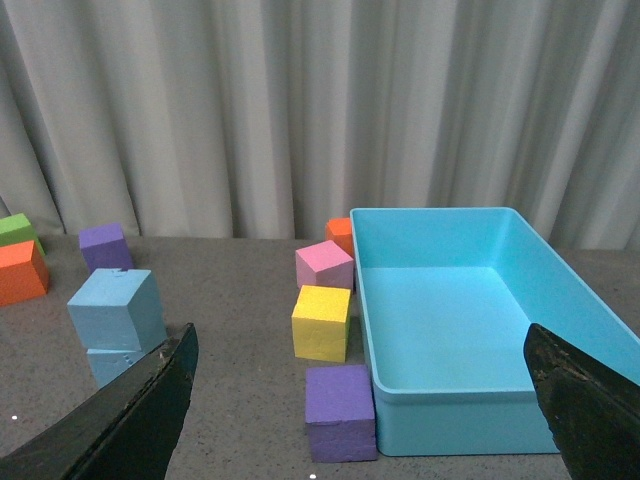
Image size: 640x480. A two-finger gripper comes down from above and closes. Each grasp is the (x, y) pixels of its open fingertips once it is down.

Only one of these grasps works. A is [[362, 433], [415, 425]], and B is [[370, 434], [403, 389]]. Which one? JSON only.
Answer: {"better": "B", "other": "finger_hits_object"}

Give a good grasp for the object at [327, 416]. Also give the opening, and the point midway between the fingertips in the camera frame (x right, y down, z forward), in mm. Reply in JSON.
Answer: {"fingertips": [[300, 418], [384, 373]], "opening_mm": 86, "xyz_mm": [20, 127, 335]}

